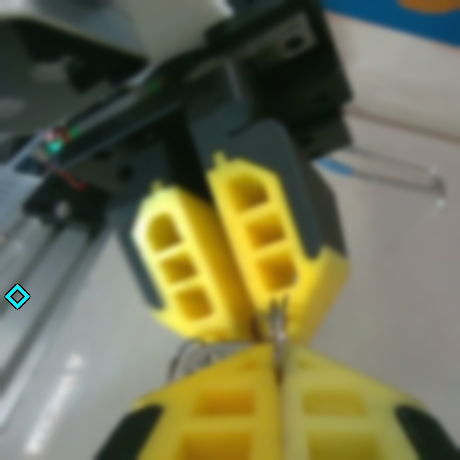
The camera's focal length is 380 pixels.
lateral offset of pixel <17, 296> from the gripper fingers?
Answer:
left by 19 cm
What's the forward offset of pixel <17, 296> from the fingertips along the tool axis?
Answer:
roughly 15 cm
